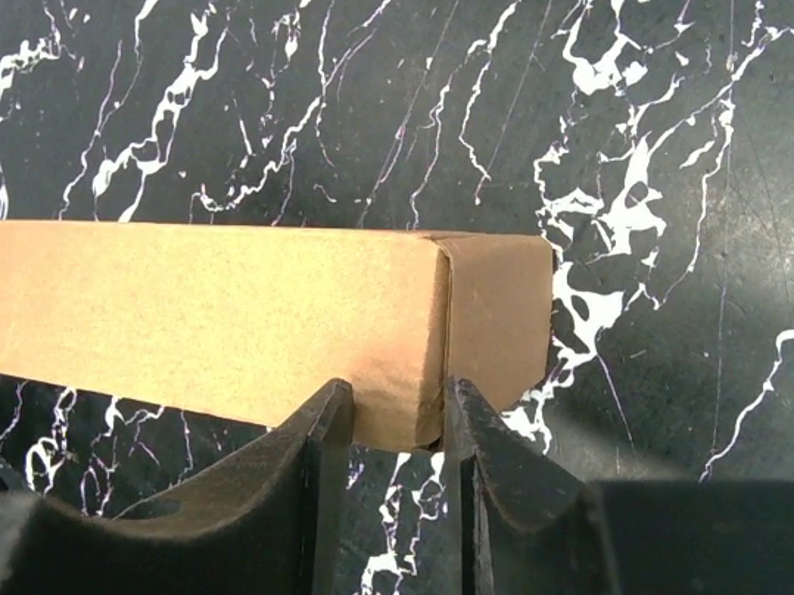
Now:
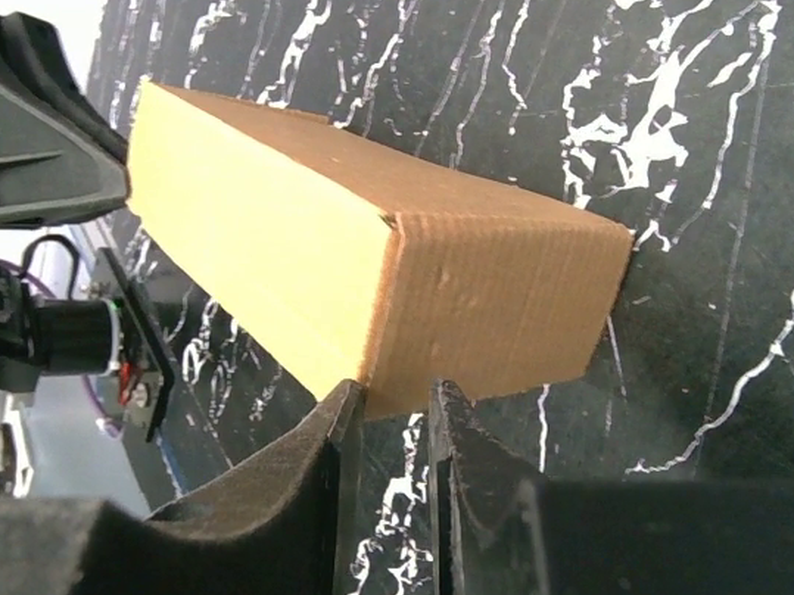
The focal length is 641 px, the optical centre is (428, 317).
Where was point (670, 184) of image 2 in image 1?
[654, 251]
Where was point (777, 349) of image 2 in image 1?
[768, 386]
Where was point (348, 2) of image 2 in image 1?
[245, 59]
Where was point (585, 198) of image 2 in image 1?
[567, 264]
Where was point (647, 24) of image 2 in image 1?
[613, 110]
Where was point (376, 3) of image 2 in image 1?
[285, 64]
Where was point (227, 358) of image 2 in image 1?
[102, 456]
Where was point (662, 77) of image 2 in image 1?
[633, 157]
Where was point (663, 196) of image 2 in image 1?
[648, 262]
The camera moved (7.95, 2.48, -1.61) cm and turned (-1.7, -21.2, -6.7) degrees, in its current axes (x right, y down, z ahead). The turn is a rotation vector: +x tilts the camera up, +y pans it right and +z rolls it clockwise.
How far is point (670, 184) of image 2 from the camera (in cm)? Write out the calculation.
Match in image 1: (654, 251)
Lens distortion: small
Corrected for the turn = (654, 251) rotated by (1.7, 21.2, 6.7) degrees = (989, 263)
Disparity in x = 989 - 670 = 319 px
Pixels from centre = 989 - 428 = 561 px
Depth = (focal length × move right - pixels from centre × move ahead) / disparity = (641 × 7.95 - 561 × (-1.61)) / 319 = (5095.95 - (-903.21)) / 319 = 5999.16 / 319 = 18.8 cm
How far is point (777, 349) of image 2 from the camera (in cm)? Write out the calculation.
Match in image 1: (768, 386)
Lens distortion: small
Corrected for the turn = (768, 386) rotated by (1.7, 21.2, 6.7) degrees = (1150, 457)
Disparity in x = 1150 - 777 = 373 px
Pixels from centre = 1150 - 428 = 722 px
Depth = (focal length × move right - pixels from centre × move ahead) / disparity = (641 × 7.95 - 722 × (-1.61)) / 373 = (5095.95 - (-1162.42)) / 373 = 6258.37 / 373 = 16.8 cm
